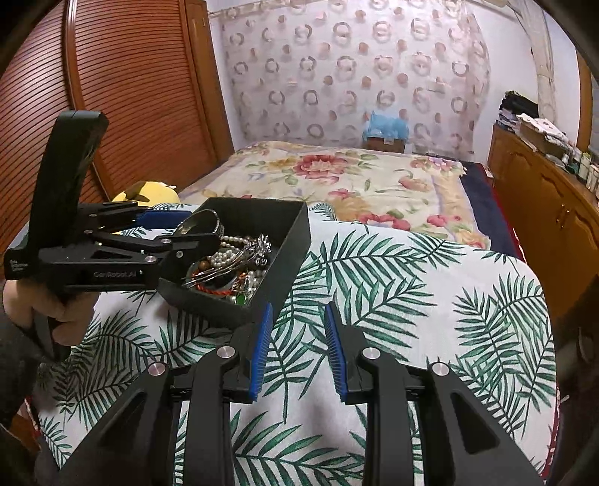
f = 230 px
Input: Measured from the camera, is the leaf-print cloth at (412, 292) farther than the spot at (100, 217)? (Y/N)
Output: Y.
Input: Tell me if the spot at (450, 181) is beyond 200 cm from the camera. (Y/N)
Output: N.
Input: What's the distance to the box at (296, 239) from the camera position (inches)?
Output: The camera is 8.4 in from the box at (296, 239).
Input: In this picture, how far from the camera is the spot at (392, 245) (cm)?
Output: Close to 24.1 cm.
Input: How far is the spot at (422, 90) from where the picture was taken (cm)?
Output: Roughly 130.4 cm from the viewpoint.
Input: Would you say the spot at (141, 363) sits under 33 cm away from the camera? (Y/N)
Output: Y.
